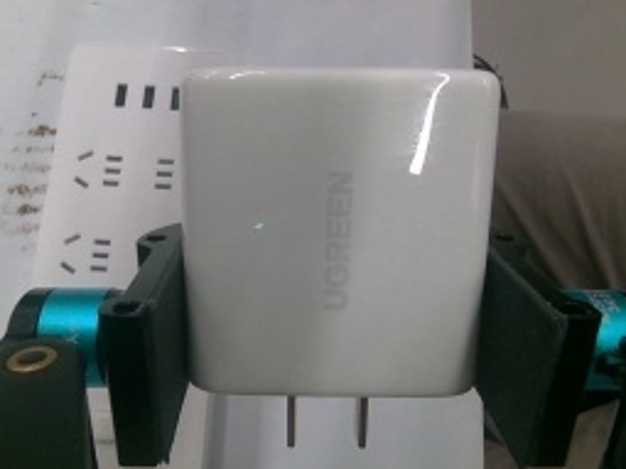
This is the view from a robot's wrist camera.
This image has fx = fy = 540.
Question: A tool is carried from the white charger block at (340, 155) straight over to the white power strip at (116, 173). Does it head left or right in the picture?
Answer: Left.

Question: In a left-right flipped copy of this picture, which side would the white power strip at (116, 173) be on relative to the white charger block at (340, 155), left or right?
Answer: Right.

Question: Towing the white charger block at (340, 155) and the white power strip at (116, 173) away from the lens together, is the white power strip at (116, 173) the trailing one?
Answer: No.

